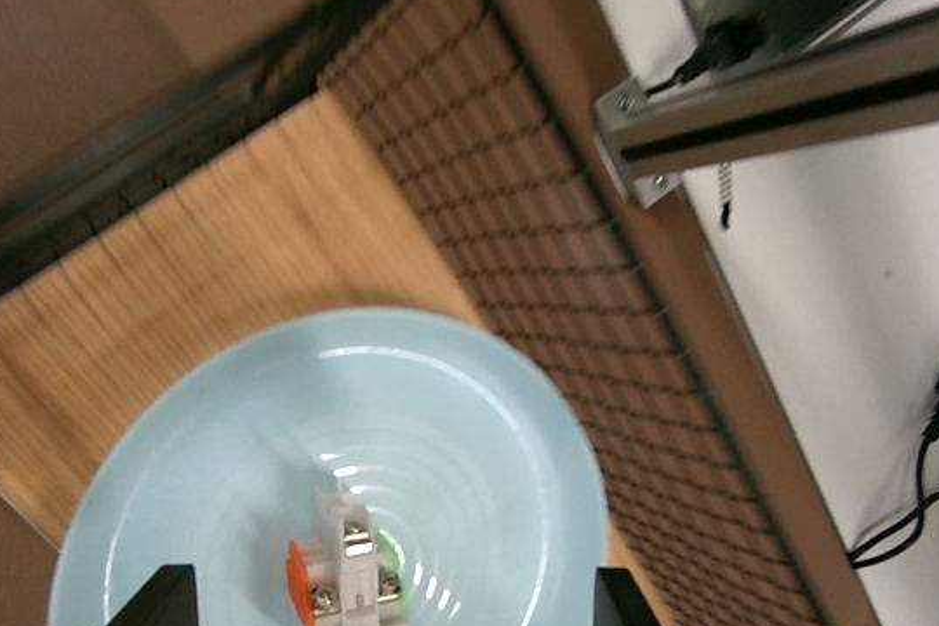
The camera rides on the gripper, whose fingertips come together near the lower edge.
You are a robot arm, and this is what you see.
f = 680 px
<question>How far is the plate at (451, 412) in front of your fingers, counting only the direction they point?
[a] 0.041 metres
[b] 0.076 metres
[c] 0.143 metres</question>
<answer>[b]</answer>
<question>How long is a straight line from the fingertips to the button?
[a] 0.038 metres
[b] 0.078 metres
[c] 0.019 metres
[d] 0.009 metres</question>
<answer>[a]</answer>
<question>What direction, left or right, puts the gripper in line with the plate?
[a] right
[b] left</question>
<answer>[a]</answer>
